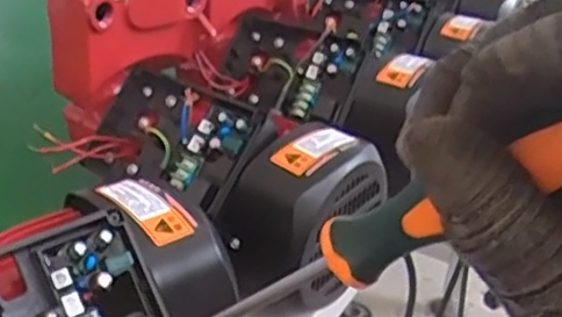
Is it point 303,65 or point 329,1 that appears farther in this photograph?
point 329,1

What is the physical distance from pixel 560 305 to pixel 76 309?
229 millimetres

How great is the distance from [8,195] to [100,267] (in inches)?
11.28

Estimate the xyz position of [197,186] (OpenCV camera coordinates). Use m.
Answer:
(-0.054, 0.018, 0.477)

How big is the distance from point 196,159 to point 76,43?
0.409 ft

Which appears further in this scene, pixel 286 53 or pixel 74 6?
pixel 286 53

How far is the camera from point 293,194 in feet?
1.53

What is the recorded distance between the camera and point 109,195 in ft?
1.38

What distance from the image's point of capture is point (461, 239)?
0.650 ft

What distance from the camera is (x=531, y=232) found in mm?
193

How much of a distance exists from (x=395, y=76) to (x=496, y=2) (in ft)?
1.02

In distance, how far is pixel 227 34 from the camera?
0.70 meters

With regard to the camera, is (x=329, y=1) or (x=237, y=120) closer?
(x=237, y=120)

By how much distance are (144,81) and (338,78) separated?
0.17m

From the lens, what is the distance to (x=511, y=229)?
19.2 centimetres

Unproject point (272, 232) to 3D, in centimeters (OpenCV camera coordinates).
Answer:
(-0.6, 4.8, 47.4)

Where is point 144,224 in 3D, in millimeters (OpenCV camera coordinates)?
(-74, 36, 397)

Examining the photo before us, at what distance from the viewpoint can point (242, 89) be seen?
644mm

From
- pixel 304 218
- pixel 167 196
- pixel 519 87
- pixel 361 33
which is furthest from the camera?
pixel 361 33

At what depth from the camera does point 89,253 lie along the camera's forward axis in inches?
14.19

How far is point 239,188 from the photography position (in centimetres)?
47.4

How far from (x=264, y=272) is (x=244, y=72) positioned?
0.23m

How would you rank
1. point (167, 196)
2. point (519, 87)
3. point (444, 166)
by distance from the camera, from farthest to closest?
point (167, 196), point (444, 166), point (519, 87)
